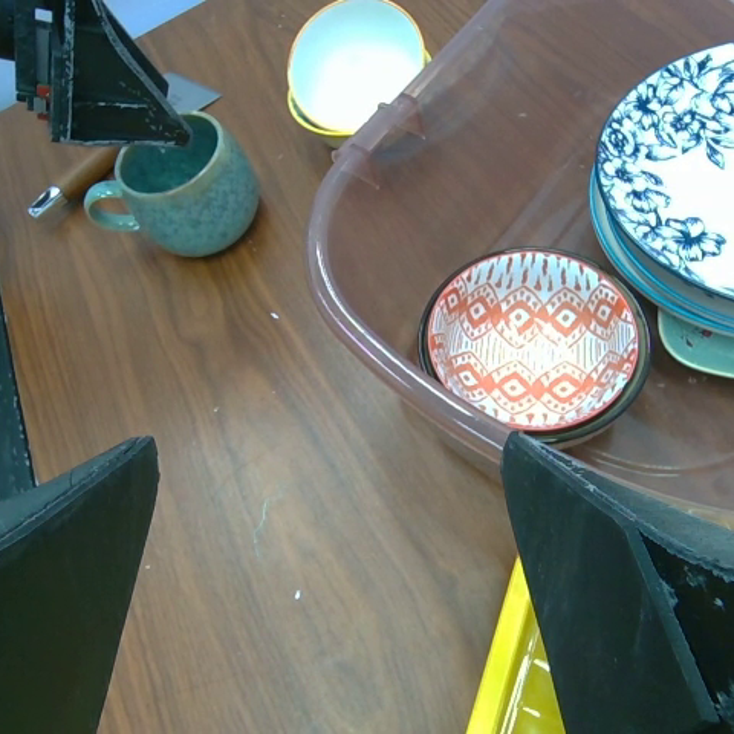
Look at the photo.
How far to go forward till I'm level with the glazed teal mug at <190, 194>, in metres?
About 0.312 metres along the axis.

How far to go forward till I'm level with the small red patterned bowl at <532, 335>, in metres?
About 0.191 metres along the axis.

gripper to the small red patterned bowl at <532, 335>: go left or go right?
Going by the photo, right.

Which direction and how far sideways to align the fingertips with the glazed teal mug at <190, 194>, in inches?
Estimate: 4.2 inches left.

